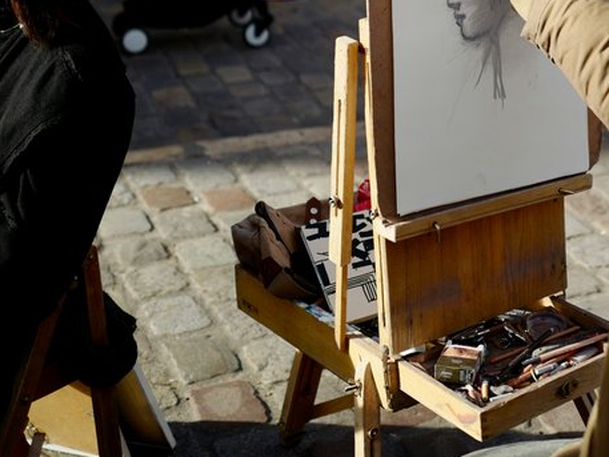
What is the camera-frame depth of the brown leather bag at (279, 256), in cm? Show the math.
Edges: (312, 197), (312, 302)
True span across the view ≈ 24.6 cm
Span in the image = 302 - 197 = 105 px
Focal length ≈ 1210 px
Distance from the camera = focal length × true span / span in the image = 1210 × 24.6 / 105 = 283.5 cm
